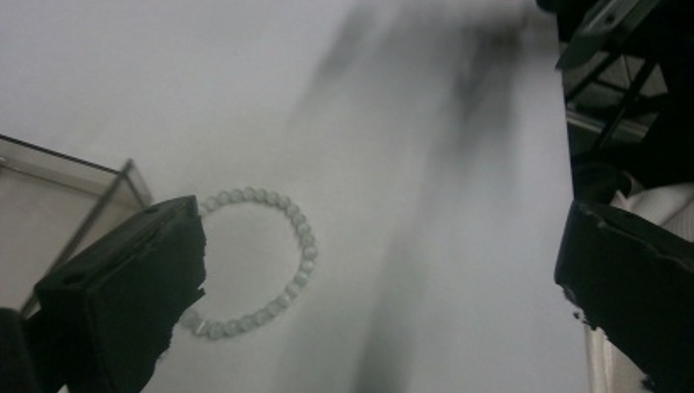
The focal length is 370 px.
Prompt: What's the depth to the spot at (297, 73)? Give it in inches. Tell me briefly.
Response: In camera coordinates, the spot at (297, 73) has a depth of 8.6 inches.

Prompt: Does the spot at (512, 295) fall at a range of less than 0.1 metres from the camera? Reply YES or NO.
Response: NO

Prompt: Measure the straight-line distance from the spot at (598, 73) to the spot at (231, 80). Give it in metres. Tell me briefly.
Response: distance from the spot at (598, 73) to the spot at (231, 80) is roughly 1.121 metres

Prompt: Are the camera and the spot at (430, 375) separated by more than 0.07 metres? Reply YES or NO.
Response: YES

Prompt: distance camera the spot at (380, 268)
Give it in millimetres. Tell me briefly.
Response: The camera is separated from the spot at (380, 268) by 162 millimetres.

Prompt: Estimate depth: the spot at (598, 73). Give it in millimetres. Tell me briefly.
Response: The spot at (598, 73) is at a depth of 996 millimetres.

